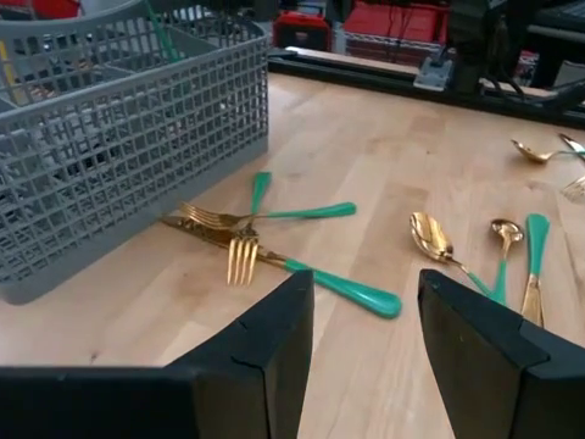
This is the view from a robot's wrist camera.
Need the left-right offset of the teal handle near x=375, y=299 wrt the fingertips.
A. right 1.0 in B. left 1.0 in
A.

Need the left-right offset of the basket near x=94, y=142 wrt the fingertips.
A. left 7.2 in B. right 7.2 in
A.

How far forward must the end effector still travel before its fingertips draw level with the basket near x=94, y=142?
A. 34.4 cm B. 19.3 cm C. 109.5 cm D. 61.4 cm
B.

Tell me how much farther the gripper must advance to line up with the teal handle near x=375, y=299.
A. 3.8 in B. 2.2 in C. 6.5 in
C.

